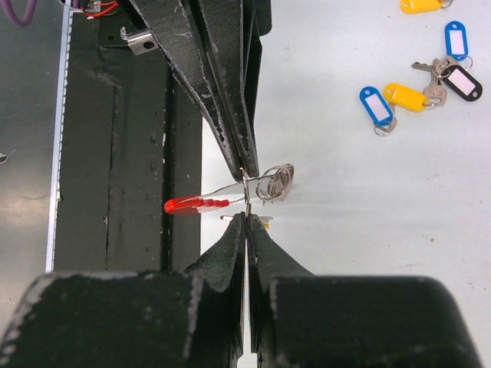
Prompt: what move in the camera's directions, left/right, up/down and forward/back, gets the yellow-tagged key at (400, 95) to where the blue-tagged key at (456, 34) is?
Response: 6.7 cm to the right, 7.0 cm up, 0.6 cm forward

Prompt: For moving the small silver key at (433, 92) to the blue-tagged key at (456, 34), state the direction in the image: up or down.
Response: Up

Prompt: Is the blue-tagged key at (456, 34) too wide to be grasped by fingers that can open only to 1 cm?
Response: Yes

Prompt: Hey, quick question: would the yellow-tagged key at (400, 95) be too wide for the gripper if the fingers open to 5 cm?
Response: No

